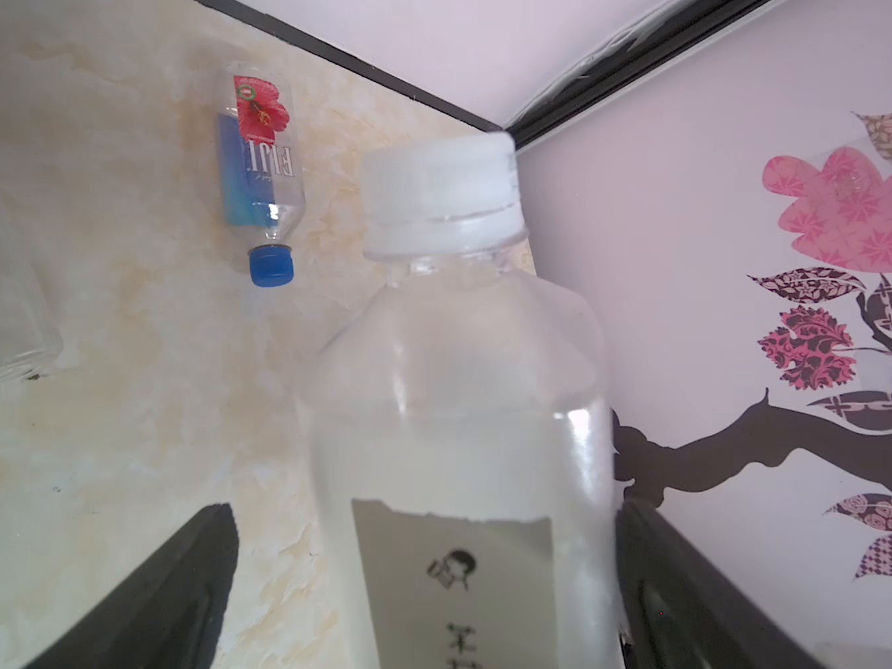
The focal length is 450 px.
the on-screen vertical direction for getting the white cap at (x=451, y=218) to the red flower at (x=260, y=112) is up
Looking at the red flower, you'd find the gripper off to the right in this shot.
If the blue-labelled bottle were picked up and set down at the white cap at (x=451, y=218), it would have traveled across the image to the right.
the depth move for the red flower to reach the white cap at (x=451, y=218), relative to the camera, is closer
